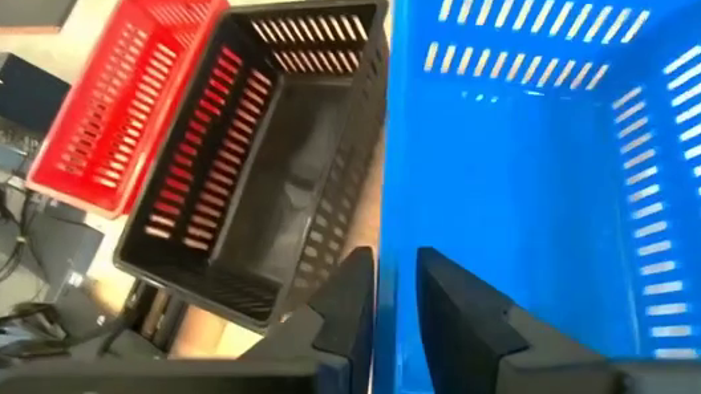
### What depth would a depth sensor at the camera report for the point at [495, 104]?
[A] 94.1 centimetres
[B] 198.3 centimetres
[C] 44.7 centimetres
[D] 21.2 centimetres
D

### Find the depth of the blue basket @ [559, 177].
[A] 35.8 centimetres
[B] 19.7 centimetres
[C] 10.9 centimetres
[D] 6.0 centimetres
B

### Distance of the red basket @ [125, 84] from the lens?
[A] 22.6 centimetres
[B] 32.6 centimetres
B

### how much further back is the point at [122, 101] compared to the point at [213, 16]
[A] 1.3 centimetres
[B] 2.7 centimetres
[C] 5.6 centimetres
C

